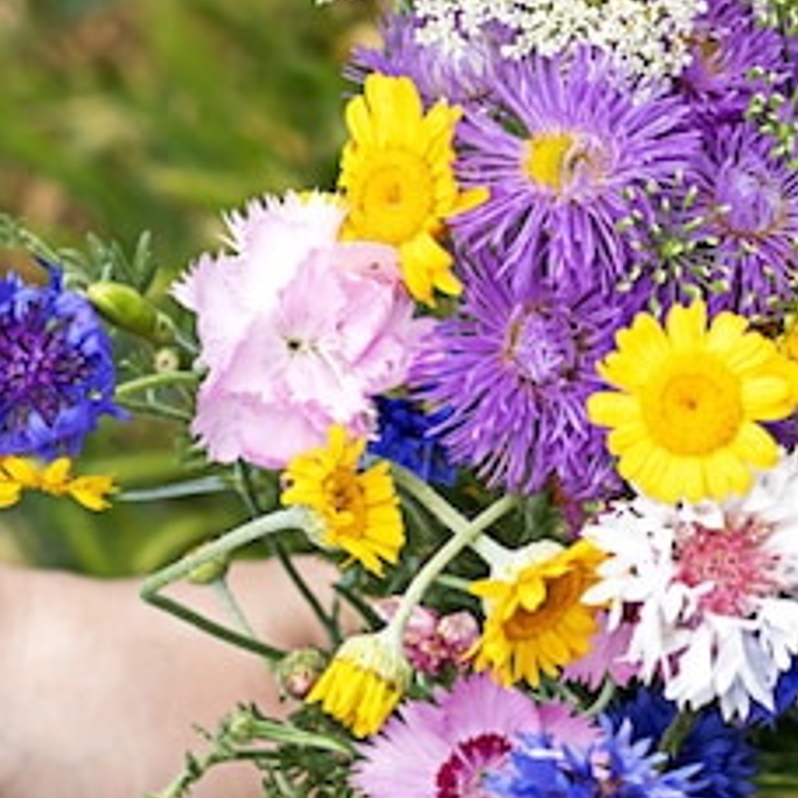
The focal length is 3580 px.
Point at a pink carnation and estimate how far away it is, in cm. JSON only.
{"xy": [295, 330], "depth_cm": 59.9}
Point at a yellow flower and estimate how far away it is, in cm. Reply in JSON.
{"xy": [404, 180], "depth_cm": 59.4}
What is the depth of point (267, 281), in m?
0.599
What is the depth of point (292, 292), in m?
0.596
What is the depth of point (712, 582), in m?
0.578
